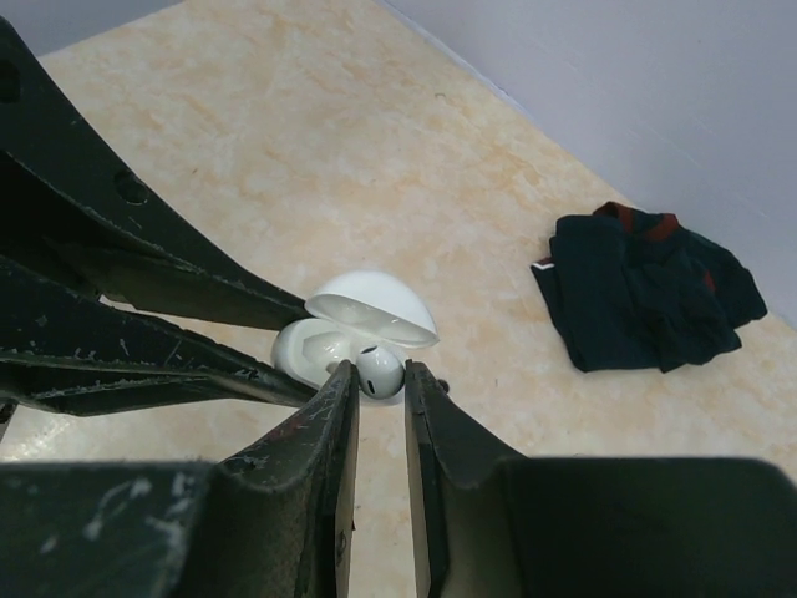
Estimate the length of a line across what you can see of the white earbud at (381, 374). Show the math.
True size ~ 1.5 cm
Endpoints: (374, 346), (388, 397)
Size in pixels = sqrt((388 - 374)**2 + (397 - 346)**2) = 53 px
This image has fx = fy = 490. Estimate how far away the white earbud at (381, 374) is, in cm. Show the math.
Depth = focal length * true size / size in pixels = 490 * 1.5 / 53 = 13.9 cm
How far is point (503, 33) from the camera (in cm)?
61.5
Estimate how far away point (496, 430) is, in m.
0.453
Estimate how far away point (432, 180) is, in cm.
57.0
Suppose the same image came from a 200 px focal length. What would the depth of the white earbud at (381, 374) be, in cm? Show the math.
Depth = focal length * true size / size in pixels = 200 * 1.5 / 53 = 5.7 cm
